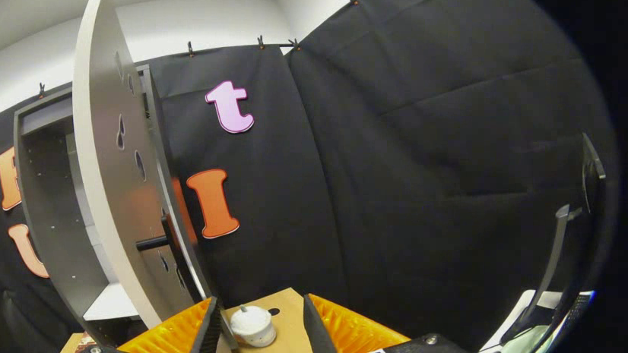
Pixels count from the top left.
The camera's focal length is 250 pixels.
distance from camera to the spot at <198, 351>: 64mm
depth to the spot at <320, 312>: 110mm
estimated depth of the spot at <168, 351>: 58mm
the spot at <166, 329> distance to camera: 72mm
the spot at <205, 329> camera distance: 82mm
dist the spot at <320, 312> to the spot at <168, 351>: 78mm
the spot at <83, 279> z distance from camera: 319mm
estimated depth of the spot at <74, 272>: 302mm
